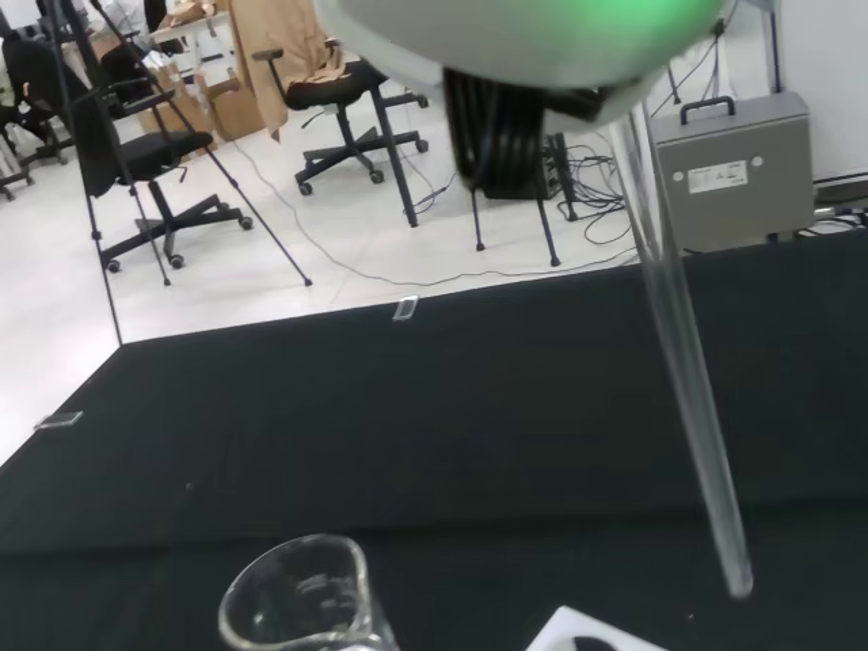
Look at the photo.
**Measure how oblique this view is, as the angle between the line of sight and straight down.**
About 64°

